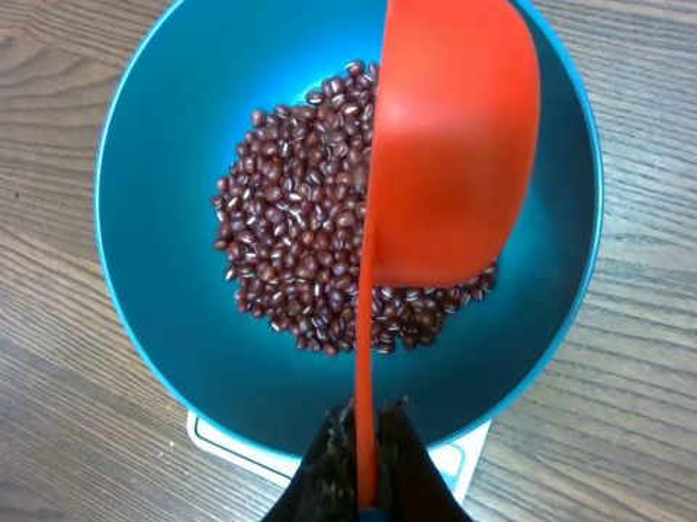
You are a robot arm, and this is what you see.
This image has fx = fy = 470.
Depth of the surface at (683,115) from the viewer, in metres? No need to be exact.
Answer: 0.20 metres
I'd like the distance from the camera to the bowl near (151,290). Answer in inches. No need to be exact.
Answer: 7 inches
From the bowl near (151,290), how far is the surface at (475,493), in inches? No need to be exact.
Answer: 7 inches
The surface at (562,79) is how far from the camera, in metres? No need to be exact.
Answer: 0.12 metres
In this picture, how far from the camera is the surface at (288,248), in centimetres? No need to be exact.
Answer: 20 centimetres
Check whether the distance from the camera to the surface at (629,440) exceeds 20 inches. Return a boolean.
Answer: False
